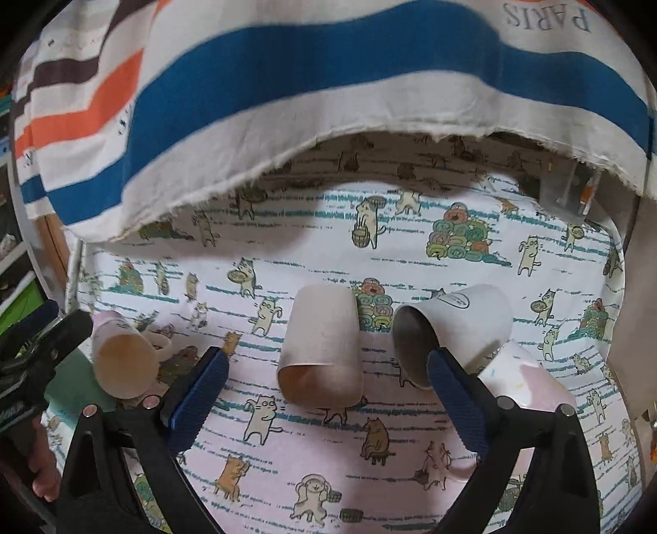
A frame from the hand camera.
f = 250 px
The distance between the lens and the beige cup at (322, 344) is 18.8 centimeters.
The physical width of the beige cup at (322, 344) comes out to 6.2 centimeters.
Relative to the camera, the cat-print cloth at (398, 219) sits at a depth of 24.0 centimeters.
